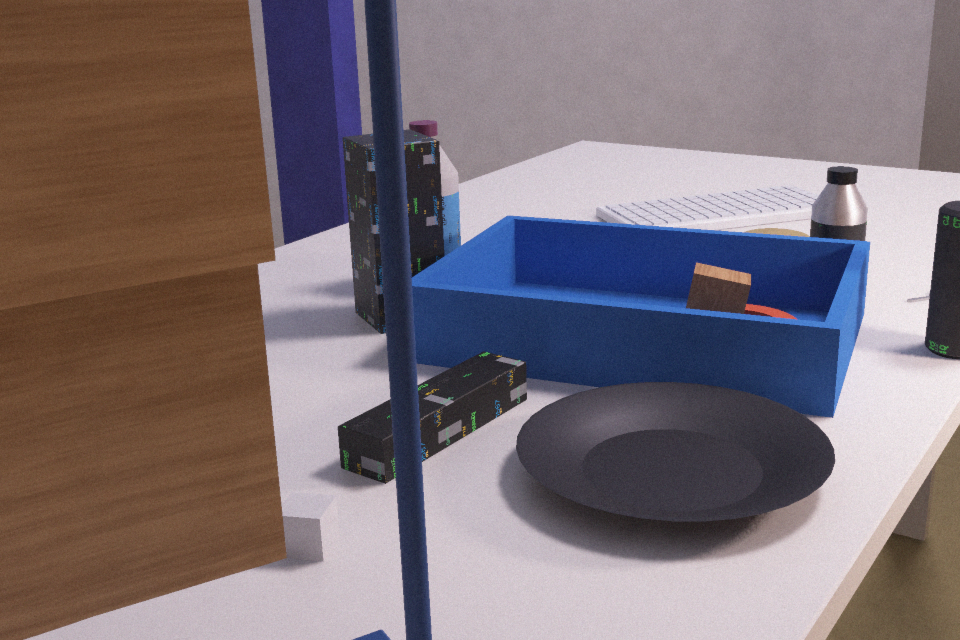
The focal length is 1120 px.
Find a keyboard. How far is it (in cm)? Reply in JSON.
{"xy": [716, 209], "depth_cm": 146.0}
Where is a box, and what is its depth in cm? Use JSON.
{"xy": [440, 413], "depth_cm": 84.9}
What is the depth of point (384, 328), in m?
1.107
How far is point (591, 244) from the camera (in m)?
1.192
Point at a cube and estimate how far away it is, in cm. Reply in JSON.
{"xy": [718, 289], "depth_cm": 98.0}
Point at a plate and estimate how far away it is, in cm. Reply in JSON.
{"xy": [675, 451], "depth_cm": 83.6}
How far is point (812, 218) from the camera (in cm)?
116.5
